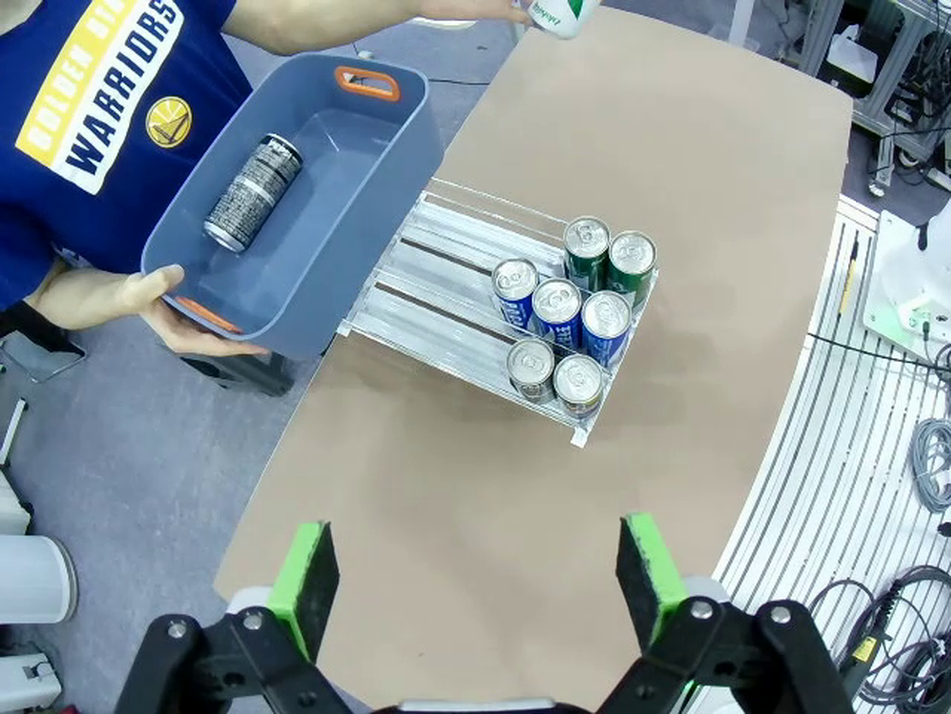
If you had to point to where the black can at (239,214) is, would you point left or right of centre? Format: JSON
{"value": "left"}
If a tool sweeps the blue can at (556,304) leftward in the camera image, does the blue can at (556,304) get closer to the black can at (239,214)? Format: JSON
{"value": "yes"}
